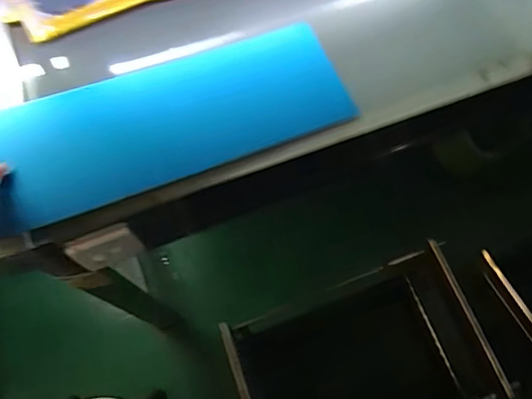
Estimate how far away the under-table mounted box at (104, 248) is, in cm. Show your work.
Edges: (76, 260), (137, 237)
Real span ≈ 9.6 cm
Span in the image = √((137 − 76)² + (260 − 237)²) = 65 px
Focal length ≈ 460 px
Distance from the camera = focal length × real span / span in the image = 460 × 9.6 / 65 = 67.9 cm
